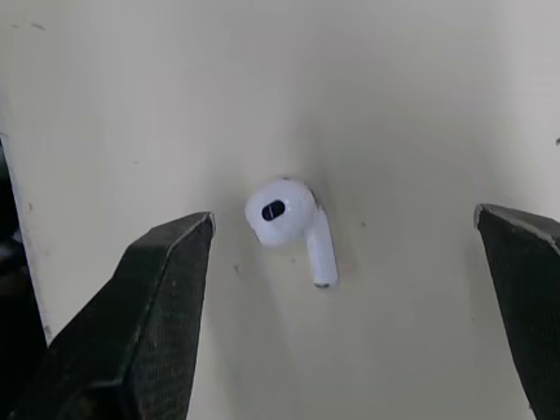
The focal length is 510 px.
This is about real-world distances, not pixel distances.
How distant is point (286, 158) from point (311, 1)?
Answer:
around 3.6 centimetres
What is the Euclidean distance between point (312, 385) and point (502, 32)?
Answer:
around 9.2 centimetres
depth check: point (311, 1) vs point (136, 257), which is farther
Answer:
point (311, 1)
